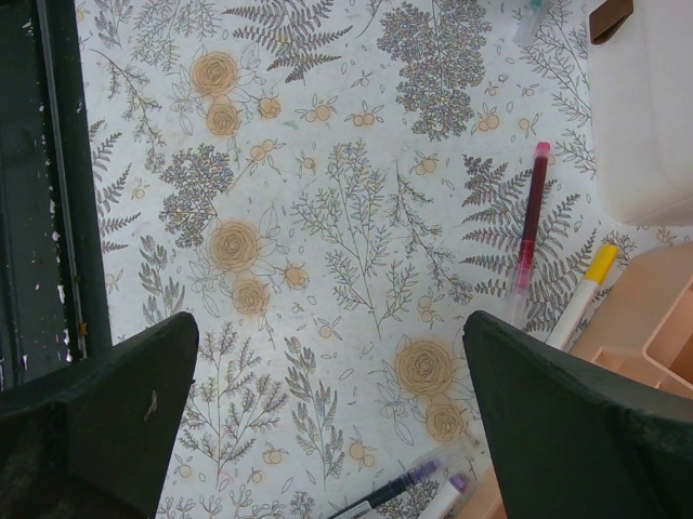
What's the camera's distance to the spot at pixel (x=500, y=376)? Use a full sentence. The spot at pixel (x=500, y=376) has a depth from the camera of 11.9 centimeters.
For this image, determine the depth of the spot at pixel (x=158, y=30). Use a full sentence. The scene depth at the spot at pixel (x=158, y=30) is 39.4 centimeters.
Can you tell how far the spot at pixel (x=279, y=318) is from the camera? Use a full sentence. From the lens, the spot at pixel (x=279, y=318) is about 35.5 centimeters away.
